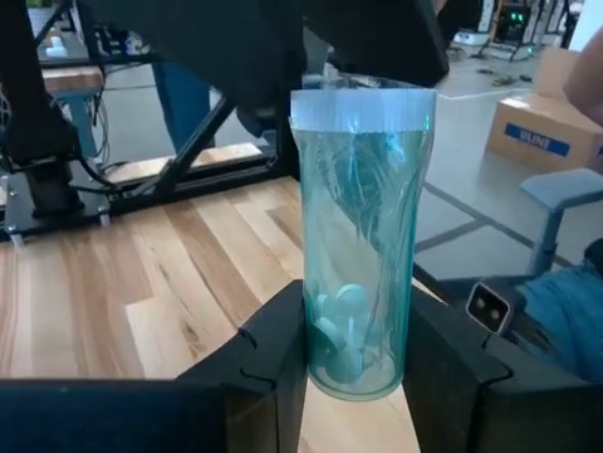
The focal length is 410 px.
* **point (442,296) camera range (cm):** 47.6
* **the cardboard box near (538,126) depth from viewpoint (cm):** 291.4
* **point (381,413) depth value (cm):** 34.9
